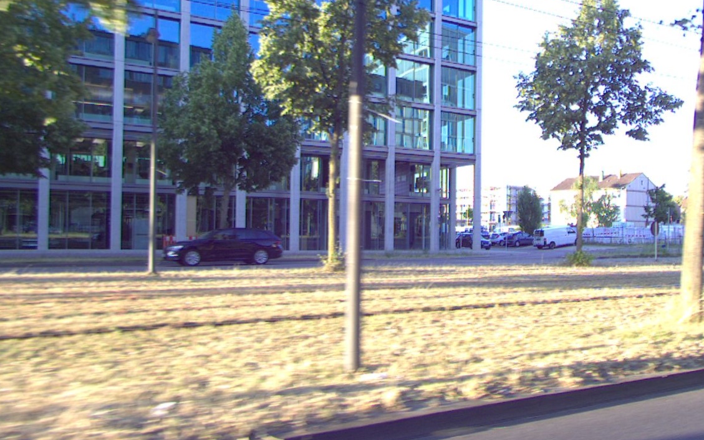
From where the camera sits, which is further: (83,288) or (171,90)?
(171,90)

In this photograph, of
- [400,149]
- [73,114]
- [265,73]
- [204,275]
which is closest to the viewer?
[204,275]

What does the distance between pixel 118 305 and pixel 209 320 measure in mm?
1938

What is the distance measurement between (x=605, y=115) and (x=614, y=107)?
0.87 metres

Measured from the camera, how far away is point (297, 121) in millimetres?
28849

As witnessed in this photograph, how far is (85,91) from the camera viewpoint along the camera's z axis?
1542cm

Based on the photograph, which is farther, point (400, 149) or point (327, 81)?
point (400, 149)

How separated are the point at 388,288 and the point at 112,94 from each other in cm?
3039

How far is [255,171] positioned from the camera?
3083 centimetres

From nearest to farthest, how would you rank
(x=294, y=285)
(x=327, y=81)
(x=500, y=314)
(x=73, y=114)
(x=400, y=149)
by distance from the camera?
(x=500, y=314) → (x=294, y=285) → (x=327, y=81) → (x=73, y=114) → (x=400, y=149)

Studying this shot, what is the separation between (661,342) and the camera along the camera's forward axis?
20.2 feet

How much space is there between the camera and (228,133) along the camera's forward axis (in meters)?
28.6

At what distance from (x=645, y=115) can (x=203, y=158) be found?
19.6 m

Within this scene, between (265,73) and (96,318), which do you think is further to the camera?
(265,73)

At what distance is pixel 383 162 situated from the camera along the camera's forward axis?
150 feet

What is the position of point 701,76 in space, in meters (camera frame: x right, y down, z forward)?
(4.51, -1.78, 7.64)

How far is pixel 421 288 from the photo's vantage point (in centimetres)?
1189

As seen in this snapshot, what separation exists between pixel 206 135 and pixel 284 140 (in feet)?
13.4

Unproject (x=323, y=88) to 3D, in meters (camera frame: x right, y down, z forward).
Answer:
(-0.81, -3.68, 17.94)

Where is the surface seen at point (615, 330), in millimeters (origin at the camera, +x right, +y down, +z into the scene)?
(3169, 1276, 7195)

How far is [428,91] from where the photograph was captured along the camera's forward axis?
1865 inches

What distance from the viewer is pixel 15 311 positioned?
8.72m

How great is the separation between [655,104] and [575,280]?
12.1 metres
